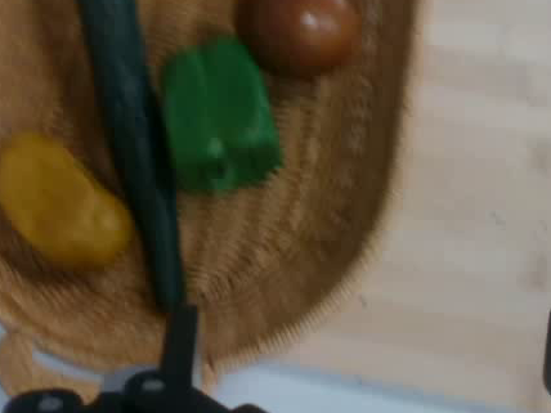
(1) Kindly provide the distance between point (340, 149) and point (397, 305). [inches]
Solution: 3.8 inches.
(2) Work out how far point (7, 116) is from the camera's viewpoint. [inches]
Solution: 17.9 inches.
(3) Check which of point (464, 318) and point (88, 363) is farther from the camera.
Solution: Point (464, 318).
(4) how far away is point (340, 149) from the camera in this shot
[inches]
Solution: 17.7 inches.
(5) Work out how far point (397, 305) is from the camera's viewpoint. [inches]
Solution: 18.1 inches.
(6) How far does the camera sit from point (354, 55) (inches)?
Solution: 17.9 inches.
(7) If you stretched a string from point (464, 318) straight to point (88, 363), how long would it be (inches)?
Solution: 8.4 inches.
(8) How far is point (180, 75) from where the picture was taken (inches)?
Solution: 16.9 inches.
